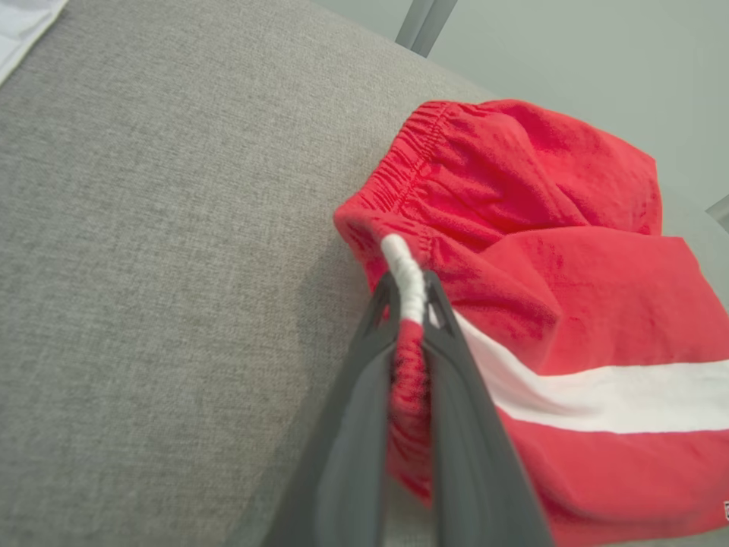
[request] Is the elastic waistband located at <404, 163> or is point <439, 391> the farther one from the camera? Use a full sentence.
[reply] Of the elastic waistband located at <404, 163> and point <439, 391>, the camera is farther from the elastic waistband located at <404, 163>.
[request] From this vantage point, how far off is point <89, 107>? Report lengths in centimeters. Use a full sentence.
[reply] Point <89, 107> appears at a camera distance of 14.7 centimeters.
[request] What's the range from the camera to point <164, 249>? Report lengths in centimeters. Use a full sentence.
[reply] The distance between the lens and point <164, 249> is 12.9 centimeters.
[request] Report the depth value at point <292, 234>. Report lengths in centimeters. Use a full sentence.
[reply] Measured from the camera, point <292, 234> is 15.1 centimeters away.
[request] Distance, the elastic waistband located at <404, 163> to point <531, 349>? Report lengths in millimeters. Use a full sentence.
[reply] Going straight from the elastic waistband located at <404, 163> to point <531, 349> covers 94 millimeters.
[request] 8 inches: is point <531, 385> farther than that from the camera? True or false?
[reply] false
